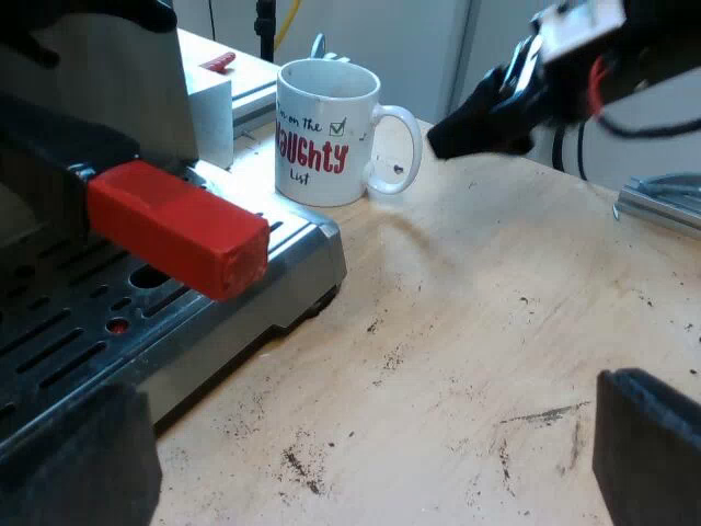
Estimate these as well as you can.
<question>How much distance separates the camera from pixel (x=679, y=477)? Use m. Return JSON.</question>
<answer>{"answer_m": 0.091}</answer>
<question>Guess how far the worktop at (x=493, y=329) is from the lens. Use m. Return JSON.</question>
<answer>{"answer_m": 0.447}</answer>
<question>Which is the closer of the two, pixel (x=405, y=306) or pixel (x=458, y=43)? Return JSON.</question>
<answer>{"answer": "pixel (x=405, y=306)"}</answer>
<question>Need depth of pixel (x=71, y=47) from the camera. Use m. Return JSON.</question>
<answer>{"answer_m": 0.335}</answer>
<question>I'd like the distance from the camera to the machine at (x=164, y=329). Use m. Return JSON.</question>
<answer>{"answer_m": 0.329}</answer>
